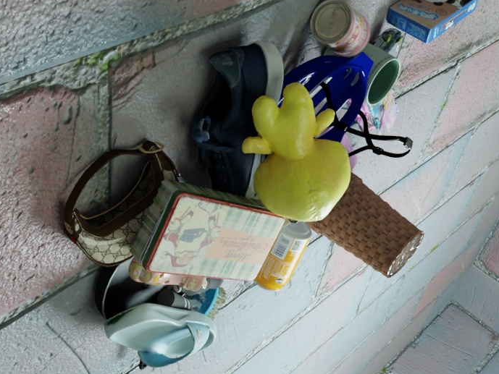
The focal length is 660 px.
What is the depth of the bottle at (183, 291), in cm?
106.9
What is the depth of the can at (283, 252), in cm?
129.5
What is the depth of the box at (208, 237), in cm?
88.5
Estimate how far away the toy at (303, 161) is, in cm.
86.7
